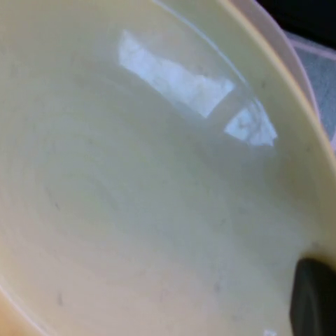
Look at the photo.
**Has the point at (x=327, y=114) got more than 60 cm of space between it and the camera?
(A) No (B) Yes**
A

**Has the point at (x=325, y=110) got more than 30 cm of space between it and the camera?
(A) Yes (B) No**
B

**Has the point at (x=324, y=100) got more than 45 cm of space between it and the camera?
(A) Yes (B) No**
B

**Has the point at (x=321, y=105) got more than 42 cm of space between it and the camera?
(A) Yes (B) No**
B

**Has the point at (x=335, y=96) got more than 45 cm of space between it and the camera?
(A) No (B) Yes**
A

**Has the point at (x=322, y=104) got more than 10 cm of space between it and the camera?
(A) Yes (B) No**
A

